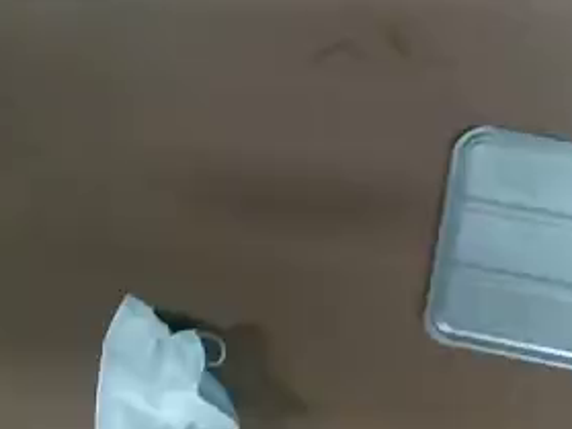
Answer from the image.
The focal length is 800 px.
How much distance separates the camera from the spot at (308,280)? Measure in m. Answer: 0.55m
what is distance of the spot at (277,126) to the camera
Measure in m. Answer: 0.52m
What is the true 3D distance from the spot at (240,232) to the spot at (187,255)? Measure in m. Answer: 0.05m
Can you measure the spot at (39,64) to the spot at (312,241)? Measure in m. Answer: 0.22m
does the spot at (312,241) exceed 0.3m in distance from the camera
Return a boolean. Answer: true
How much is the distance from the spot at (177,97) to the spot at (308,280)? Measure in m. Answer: 0.15m
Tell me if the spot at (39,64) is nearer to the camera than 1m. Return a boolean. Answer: true
